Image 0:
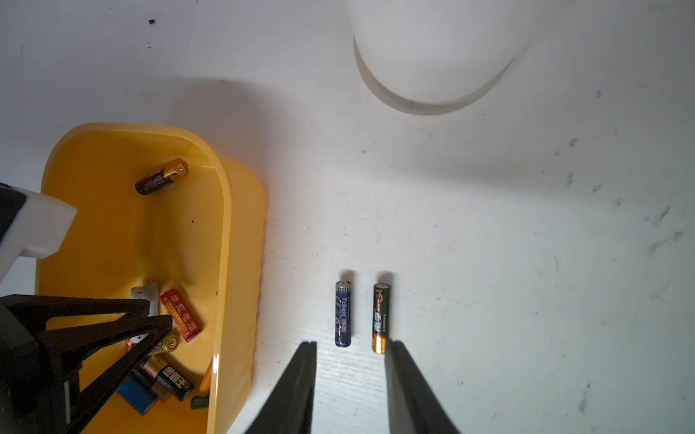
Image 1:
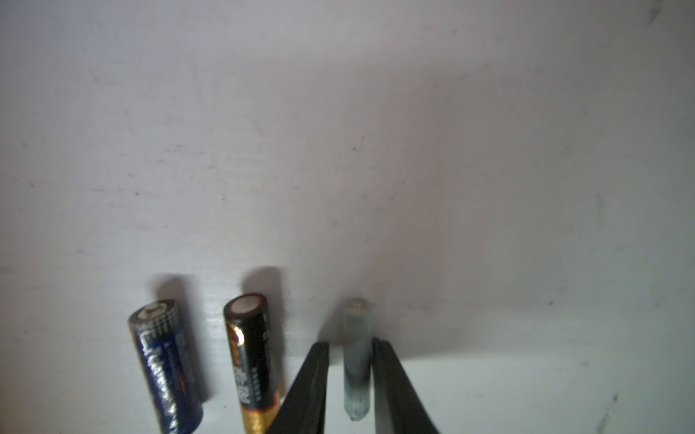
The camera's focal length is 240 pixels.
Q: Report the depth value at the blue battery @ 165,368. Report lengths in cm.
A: The blue battery @ 165,368 sits about 8.1 cm away.
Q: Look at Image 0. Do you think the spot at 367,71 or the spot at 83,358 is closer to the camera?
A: The spot at 83,358 is the nearer one.
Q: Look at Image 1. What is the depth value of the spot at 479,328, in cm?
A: 9.3 cm.
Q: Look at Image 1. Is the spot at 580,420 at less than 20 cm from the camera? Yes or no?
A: Yes.
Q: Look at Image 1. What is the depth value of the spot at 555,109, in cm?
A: 7.5 cm or so.
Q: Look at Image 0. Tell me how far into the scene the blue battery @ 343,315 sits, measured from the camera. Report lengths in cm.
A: Estimated at 19.5 cm.
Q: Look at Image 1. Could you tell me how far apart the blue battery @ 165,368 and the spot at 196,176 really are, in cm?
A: About 6.1 cm, straight-line.
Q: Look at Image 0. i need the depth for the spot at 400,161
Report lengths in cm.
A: 19.8 cm from the camera.
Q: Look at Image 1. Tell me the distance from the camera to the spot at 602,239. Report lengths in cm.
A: Its depth is about 8.5 cm.
